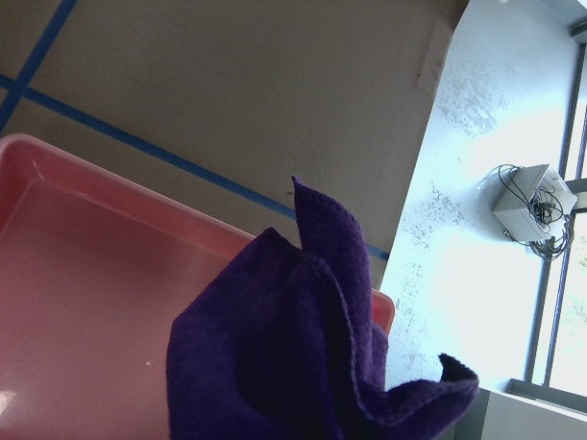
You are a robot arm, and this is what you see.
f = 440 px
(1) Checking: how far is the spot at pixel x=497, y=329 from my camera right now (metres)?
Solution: 1.728 m.
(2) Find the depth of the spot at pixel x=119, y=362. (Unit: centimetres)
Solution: 38.6 cm.
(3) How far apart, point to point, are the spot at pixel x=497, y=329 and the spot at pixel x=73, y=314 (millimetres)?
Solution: 1708 mm.
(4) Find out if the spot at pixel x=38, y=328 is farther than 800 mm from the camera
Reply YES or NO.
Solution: NO.
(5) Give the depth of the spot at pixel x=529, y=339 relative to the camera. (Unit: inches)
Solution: 70.9 in.
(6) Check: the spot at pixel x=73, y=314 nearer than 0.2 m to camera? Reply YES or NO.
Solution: NO.
